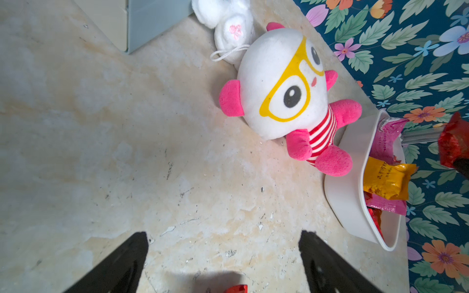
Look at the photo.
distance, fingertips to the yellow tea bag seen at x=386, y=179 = 282 mm
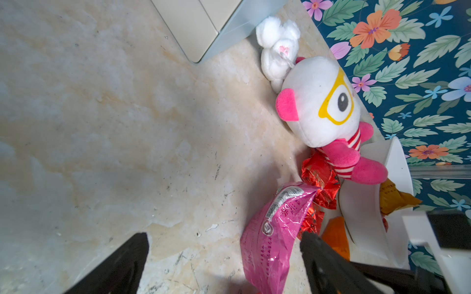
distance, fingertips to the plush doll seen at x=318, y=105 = 170 mm
